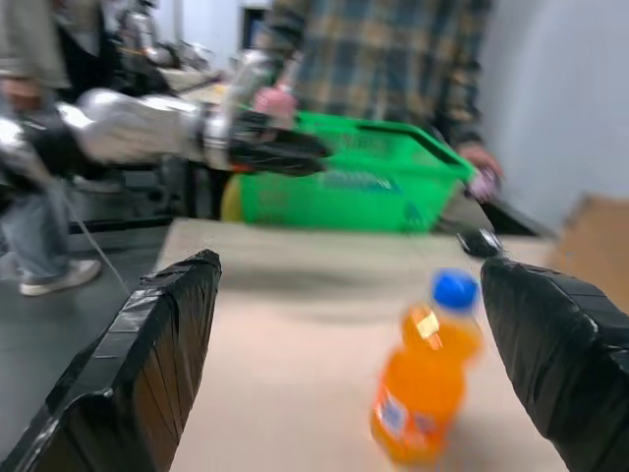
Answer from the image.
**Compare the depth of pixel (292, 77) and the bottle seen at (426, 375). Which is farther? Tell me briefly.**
Pixel (292, 77) sits farther back.

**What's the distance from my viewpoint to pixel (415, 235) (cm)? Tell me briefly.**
65.0 centimetres.

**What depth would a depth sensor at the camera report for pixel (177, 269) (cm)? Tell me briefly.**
That's 8.7 centimetres.

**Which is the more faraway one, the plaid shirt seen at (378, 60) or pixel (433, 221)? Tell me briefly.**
Probably the plaid shirt seen at (378, 60).

